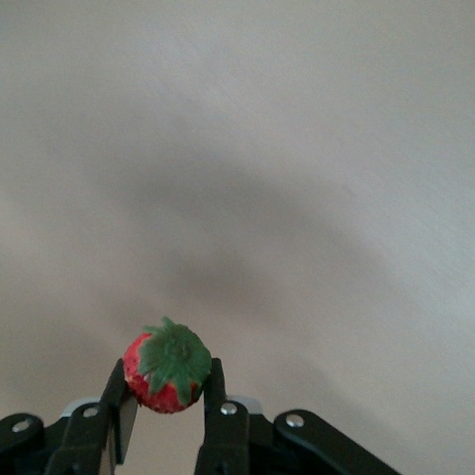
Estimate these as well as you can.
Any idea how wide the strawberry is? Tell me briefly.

32 mm

